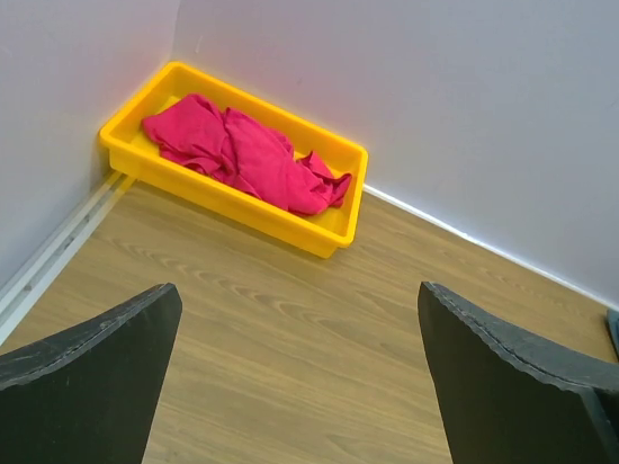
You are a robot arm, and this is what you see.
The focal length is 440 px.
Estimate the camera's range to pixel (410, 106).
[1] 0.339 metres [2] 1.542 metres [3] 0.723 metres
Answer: 3
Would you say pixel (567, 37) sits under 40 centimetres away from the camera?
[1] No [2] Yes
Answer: 1
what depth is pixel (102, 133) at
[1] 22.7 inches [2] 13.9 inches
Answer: 1
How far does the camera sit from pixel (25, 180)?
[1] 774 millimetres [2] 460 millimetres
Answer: 2
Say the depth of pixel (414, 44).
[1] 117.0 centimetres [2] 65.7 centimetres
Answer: 2
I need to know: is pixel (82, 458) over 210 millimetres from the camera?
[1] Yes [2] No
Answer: 2
